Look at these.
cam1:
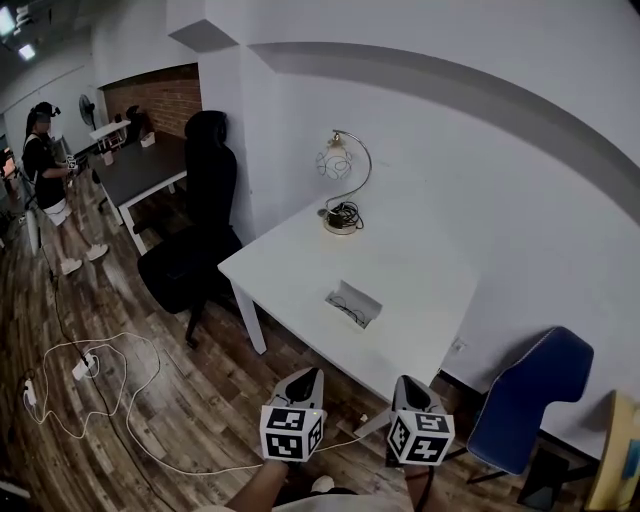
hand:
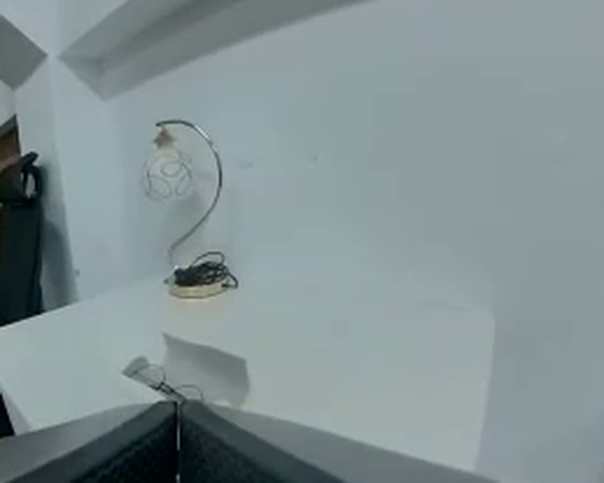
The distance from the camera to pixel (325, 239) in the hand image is 751 millimeters.
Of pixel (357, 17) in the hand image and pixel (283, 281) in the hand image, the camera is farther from pixel (283, 281) in the hand image.
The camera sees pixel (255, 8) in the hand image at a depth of 698 millimeters.
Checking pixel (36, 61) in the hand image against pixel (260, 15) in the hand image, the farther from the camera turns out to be pixel (36, 61) in the hand image.
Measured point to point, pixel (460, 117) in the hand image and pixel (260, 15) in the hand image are 461 millimeters apart.
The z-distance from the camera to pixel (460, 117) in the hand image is 586 millimeters.
